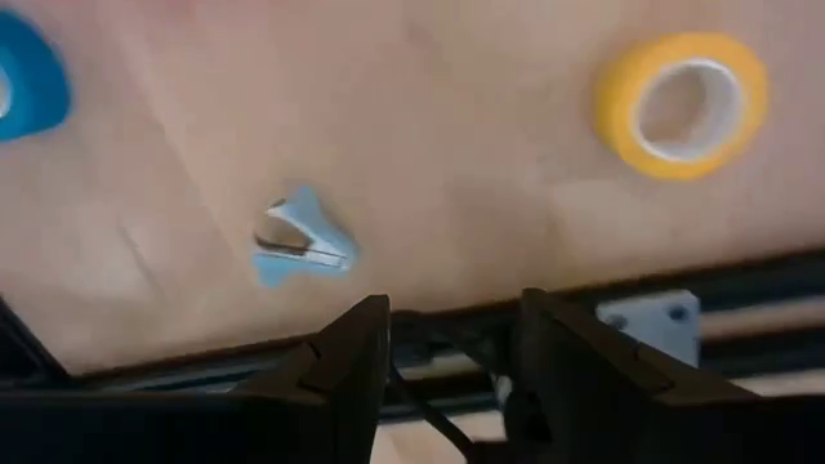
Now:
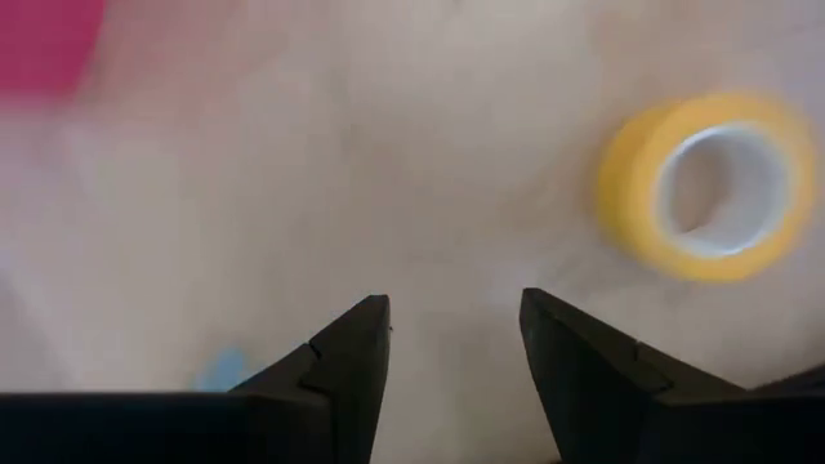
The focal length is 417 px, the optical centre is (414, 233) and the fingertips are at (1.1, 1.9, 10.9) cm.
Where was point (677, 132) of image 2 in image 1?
[660, 61]
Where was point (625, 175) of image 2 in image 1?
[615, 92]
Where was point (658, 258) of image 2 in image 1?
[630, 158]
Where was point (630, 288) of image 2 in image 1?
[606, 180]
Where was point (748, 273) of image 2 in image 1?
[698, 176]
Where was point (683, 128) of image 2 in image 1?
[665, 58]
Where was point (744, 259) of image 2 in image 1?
[695, 166]
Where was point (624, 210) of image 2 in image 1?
[610, 119]
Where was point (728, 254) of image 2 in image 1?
[684, 161]
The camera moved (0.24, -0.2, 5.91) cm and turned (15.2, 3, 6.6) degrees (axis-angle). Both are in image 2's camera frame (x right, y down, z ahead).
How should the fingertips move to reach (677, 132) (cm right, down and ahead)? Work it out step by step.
In image 1: (660, 61)
Lens distortion: small
Without the rotation = (660, 61) rotated by (-15.2, -3, -6.6) degrees = (602, 160)
Disparity in x = 602 - 677 = -75 px
Pixels from centre = 602 - 414 = 188 px
Depth = (focal length · move right - pixels from centre · move ahead) / disparity = (417 · 0.24 - 188 · 5.91) / (-75) = (100.08 - 1111.08) / (-75) = -1011 / (-75) = 13.5 cm
Right of the camera = (x - centre x) · depth / focal length = (677 - 414) · 13.5 / 417 = 8.5 cm
Down from the camera = (y - centre y) · depth / focal length = (132 - 233) · 13.5 / 417 = -3.3 cm
Offset = (right, down, depth) - fingertips = (8.5, -3.3, 13.5) - (1.1, 1.9, 10.9) = (7.4, -5.2, 2.6) cm
Between the fingers? no
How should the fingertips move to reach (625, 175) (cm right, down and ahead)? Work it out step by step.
In image 1: (615, 92)
Lens distortion: small
Without the rotation = (615, 92) rotated by (-15.2, -3, -6.6) degrees = (568, 190)
Disparity in x = 568 - 625 = -57 px
Pixels from centre = 568 - 414 = 154 px
Depth = (focal length · move right - pixels from centre · move ahead) / disparity = (417 · 0.24 - 154 · 5.91) / (-57) = (100.08 - 910.14) / (-57) = -810.06 / (-57) = 14.2 cm
Right of the camera = (x - centre x) · depth / focal length = (625 - 414) · 14.2 / 417 = 7.2 cm
Down from the camera = (y - centre y) · depth / focal length = (175 - 233) · 14.2 / 417 = -2.0 cm
Offset = (right, down, depth) - fingertips = (7.2, -2.0, 14.2) - (1.1, 1.9, 10.9) = (6.1, -3.9, 3.3) cm
Between the fingers? no
